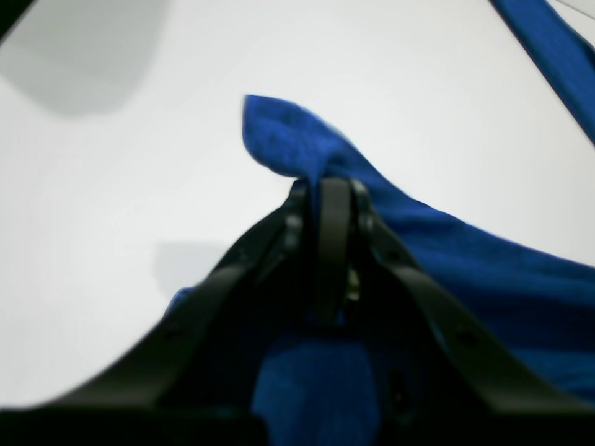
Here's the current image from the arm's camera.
Query: Looking at this photo, is the surface at (345,21) farther from the camera than the surface at (68,383)?
[A] Yes
[B] No
Result: [A]
Query: What distance is the surface at (369,85) from the camera at?
[A] 0.142 meters
[B] 0.311 meters
Result: [B]
Query: Which one is less deep in the scene, the surface at (302,25) or the surface at (152,203)?
[A] the surface at (152,203)
[B] the surface at (302,25)
Result: [A]
Query: Find which of the surface at (202,32) and the surface at (477,97) lies farther from the camera.
[A] the surface at (477,97)
[B] the surface at (202,32)
Result: [A]
Query: Tell me the distance between the surface at (369,85) and the surface at (477,97).
[A] 0.539 meters
[B] 0.130 meters
[C] 0.209 meters
[D] 0.335 meters
Result: [B]
Query: How far apart are the surface at (345,21) and the surface at (68,383) in real space, point to point?
[A] 0.374 meters
[B] 1.255 meters
[C] 0.685 meters
Result: [A]
